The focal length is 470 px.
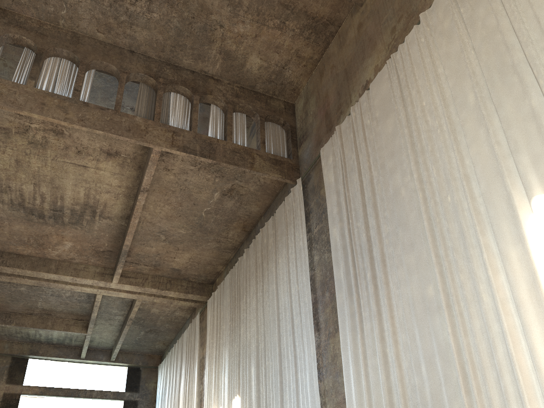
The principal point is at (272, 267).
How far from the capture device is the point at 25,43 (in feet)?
33.8

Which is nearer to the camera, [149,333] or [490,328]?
[490,328]

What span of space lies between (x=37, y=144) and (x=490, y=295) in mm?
10258

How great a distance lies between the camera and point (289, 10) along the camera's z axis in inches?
416

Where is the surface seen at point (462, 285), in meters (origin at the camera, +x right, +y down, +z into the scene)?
(2.40, 0.23, 5.87)

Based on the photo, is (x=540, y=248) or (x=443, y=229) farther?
(x=443, y=229)

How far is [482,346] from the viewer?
5461mm

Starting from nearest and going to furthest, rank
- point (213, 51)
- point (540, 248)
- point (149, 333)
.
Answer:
point (540, 248), point (213, 51), point (149, 333)

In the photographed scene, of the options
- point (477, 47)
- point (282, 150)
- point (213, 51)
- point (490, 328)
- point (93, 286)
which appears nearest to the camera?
point (490, 328)

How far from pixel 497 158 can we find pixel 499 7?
214 centimetres

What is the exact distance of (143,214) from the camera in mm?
13558

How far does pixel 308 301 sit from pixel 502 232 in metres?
4.92

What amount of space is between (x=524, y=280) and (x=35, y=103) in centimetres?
944

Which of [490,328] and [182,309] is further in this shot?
[182,309]

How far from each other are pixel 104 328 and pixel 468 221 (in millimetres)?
18677

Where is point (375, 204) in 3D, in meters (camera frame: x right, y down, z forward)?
(1.79, -1.07, 8.05)

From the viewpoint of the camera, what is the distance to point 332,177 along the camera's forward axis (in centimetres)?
969

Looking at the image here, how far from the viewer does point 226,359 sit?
14227 mm

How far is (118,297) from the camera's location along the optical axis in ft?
60.5

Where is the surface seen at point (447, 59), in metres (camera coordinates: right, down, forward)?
(2.60, -3.07, 6.90)

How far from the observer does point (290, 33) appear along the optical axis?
11076 millimetres

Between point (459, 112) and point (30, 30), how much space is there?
9.38 m

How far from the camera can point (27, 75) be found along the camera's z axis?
10127 mm
